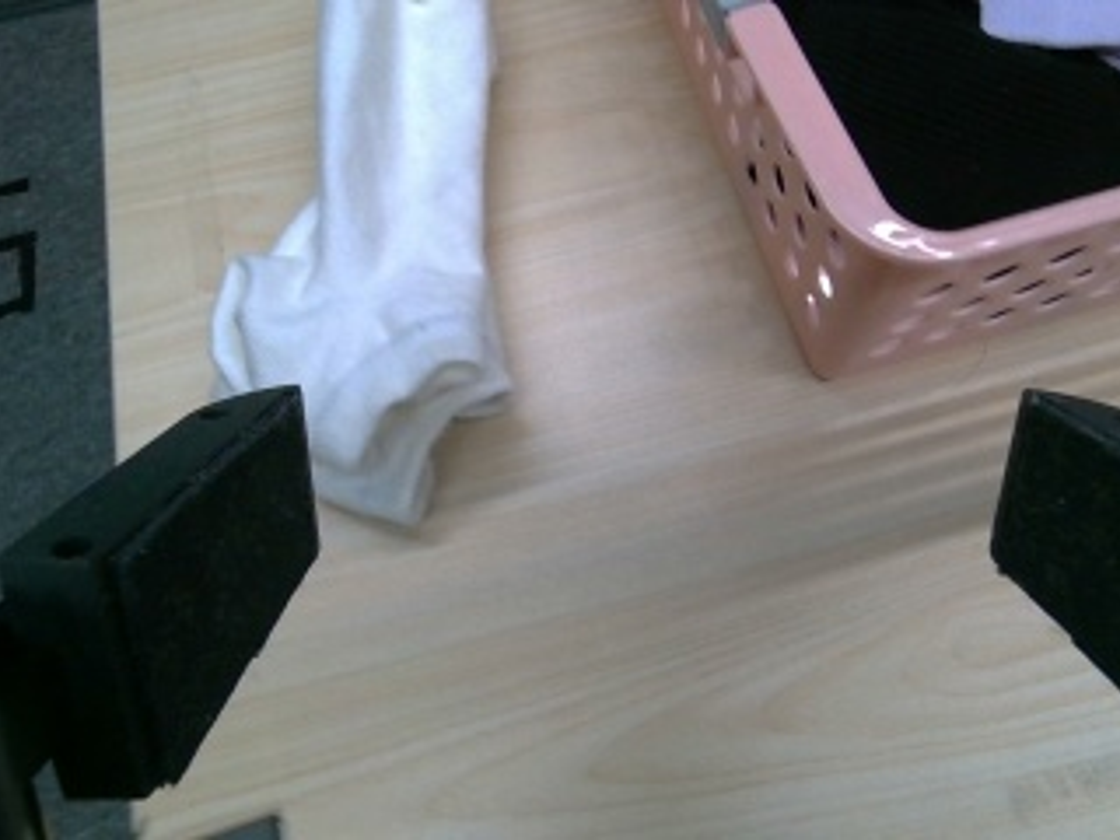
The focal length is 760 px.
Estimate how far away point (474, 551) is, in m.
0.205
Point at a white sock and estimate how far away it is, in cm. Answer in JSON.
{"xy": [386, 246], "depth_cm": 19.8}
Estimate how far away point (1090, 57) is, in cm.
23.1
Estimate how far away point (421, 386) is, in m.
0.176
